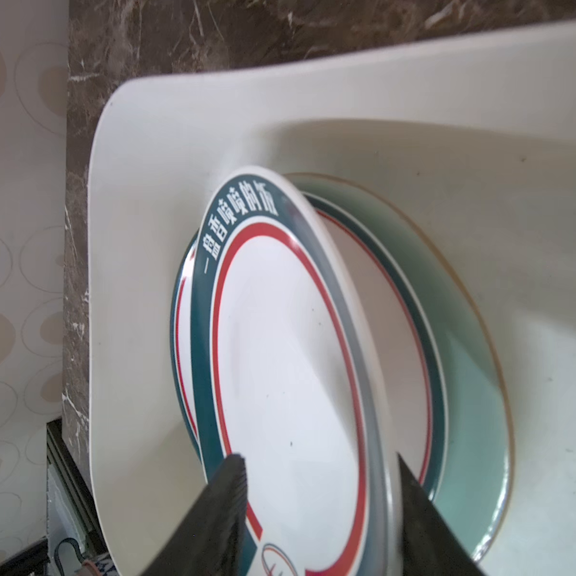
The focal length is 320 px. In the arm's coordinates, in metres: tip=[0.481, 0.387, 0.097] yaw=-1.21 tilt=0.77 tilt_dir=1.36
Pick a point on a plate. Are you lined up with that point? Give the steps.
Plate: pixel (291, 406)
Where the gripper would land if lowered vertically: (357, 430)
Offset right in the picture ≈ -0.038 m
Offset up in the picture ≈ -0.004 m
Picture right, in the arm's axes = (cos(yaw), sin(yaw)) = (cos(-1.21), sin(-1.21)) = (0.353, -0.936)
Picture up, in the arm's axes = (-sin(yaw), cos(yaw)) = (0.936, 0.353)
Move = offset right · picture right + offset up · picture up = -0.038 · (0.353, -0.936) + (-0.004) · (0.936, 0.353) = (-0.017, 0.034) m
Goal = tip + move = (0.481, 0.387) + (-0.017, 0.034) = (0.464, 0.421) m
Distance to move = √((-0.017)² + 0.034²) = 0.038 m
Lined up (within 0.02 m)? 0.038 ≥ 0.02, so no
